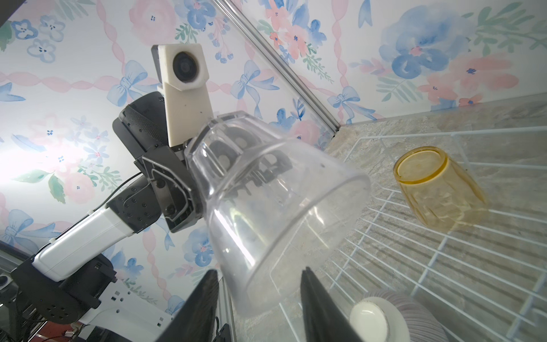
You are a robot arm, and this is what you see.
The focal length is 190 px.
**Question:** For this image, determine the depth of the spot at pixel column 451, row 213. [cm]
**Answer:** Close to 26.0 cm.

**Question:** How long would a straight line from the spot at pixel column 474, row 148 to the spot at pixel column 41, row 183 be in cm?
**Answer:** That's roughly 105.3 cm.

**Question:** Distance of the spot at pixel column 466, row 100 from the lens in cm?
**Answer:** Depth: 39.9 cm.

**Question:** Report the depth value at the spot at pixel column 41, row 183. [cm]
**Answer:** About 57.3 cm.

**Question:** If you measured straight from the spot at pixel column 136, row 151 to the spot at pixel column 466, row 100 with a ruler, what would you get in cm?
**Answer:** It comes to 61.7 cm.

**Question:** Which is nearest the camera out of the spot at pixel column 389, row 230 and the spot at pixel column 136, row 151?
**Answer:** The spot at pixel column 136, row 151 is nearer.

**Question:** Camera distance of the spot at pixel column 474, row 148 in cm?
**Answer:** It's about 32.7 cm away.

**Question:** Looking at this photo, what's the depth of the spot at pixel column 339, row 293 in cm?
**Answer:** It's 35.9 cm away.

